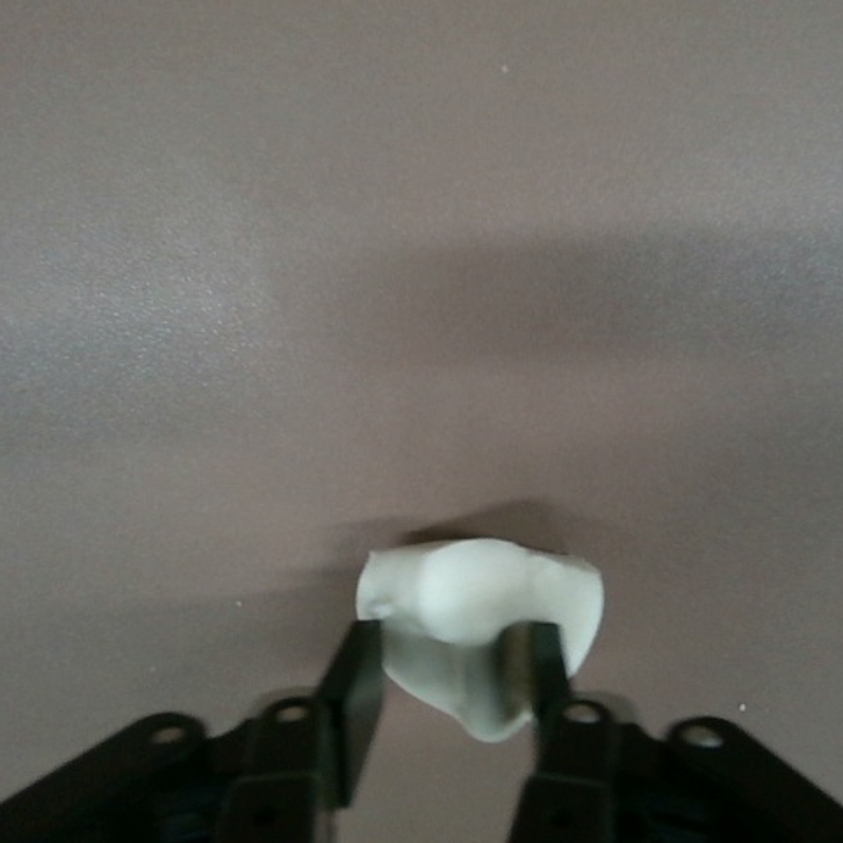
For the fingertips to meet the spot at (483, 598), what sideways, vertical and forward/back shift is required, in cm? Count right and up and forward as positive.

(+0.8, +2.4, -0.6)

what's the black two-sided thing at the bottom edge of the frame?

the gripper's fingers

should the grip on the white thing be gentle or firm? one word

Gentle

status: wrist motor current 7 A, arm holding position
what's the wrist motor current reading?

The wrist motor current is 7 A.

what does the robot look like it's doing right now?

gripping a small item

